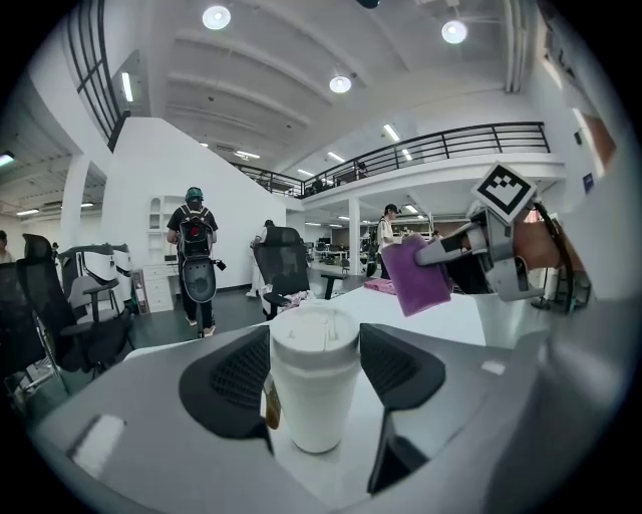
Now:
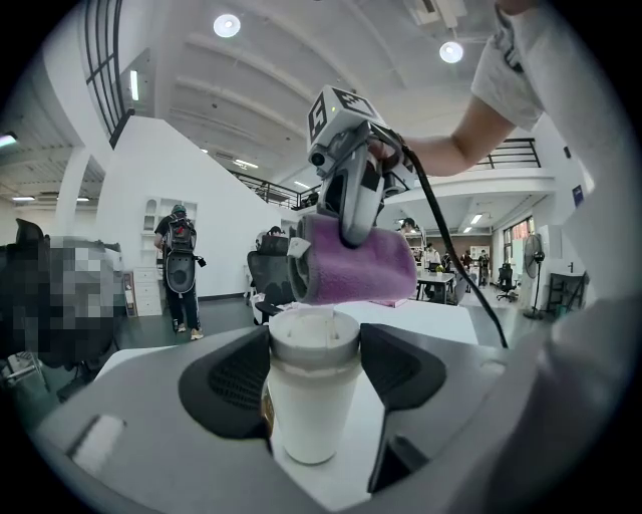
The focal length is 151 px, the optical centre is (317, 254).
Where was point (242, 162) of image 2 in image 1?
[243, 153]
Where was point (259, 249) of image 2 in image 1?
[265, 241]
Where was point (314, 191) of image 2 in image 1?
[318, 178]
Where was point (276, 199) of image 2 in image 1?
[280, 188]
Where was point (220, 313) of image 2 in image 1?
[229, 306]
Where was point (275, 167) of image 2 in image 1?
[277, 155]
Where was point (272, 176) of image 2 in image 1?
[274, 165]
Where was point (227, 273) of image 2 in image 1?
[234, 265]
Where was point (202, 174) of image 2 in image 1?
[203, 168]
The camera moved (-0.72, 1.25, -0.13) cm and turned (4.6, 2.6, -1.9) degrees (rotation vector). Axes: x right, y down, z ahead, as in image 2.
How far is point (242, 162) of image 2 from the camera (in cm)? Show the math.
Match in image 1: (243, 153)
Lens distortion: too large to triangulate
Depth by eye ~ 655.3 cm
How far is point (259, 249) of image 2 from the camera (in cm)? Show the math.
Match in image 1: (265, 241)
Lens distortion: small
Corrected for the turn = (265, 241) rotated by (-4.6, -2.6, 1.9) degrees = (258, 251)
Shift in y = 251 - 249 = 2 px, too small to triangulate
Depth by eye ~ 118.4 cm
